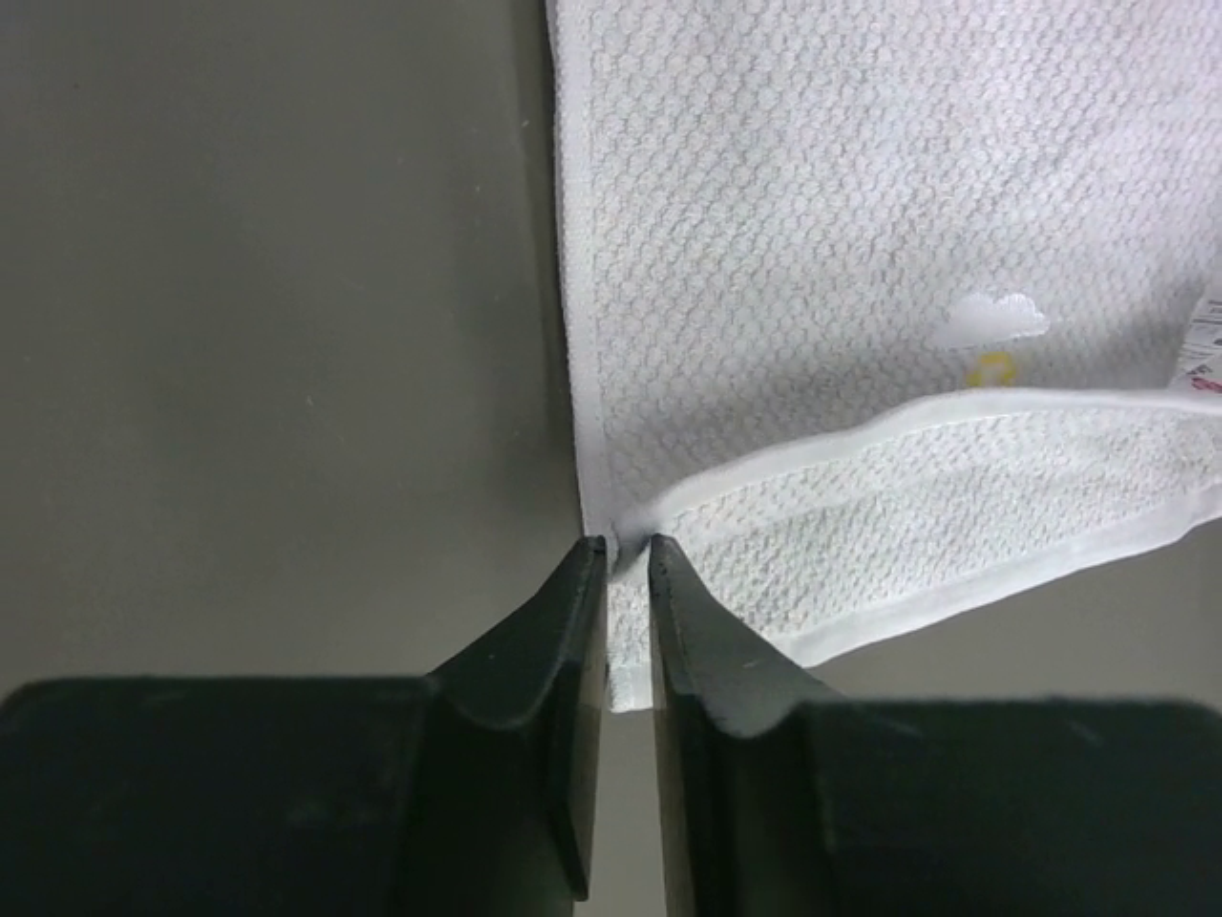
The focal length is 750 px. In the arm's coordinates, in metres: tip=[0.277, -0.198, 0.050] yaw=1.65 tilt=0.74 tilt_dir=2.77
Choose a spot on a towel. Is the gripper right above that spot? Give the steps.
Towel: at (888, 249)
Going straight down, the gripper lands at: (579, 513)
Error right in the picture ≈ 0.082 m
Error up in the picture ≈ 0.062 m
Picture right, in the arm's axes = (cos(yaw), sin(yaw)) = (cos(1.65), sin(1.65)) = (-0.079, 0.997)
Picture up, in the arm's axes = (-sin(yaw), cos(yaw)) = (-0.997, -0.079)
Move = error right × picture right + error up × picture up = 0.082 × (-0.079, 0.997) + 0.062 × (-0.997, -0.079) = (-0.068, 0.077) m
Goal = tip + move = (0.277, -0.198) + (-0.068, 0.077) = (0.209, -0.121) m
Length of the move = √((-0.068)² + 0.077²) = 0.103 m
Lined up (within 0.02 m)? 0.103 ≥ 0.02, so no
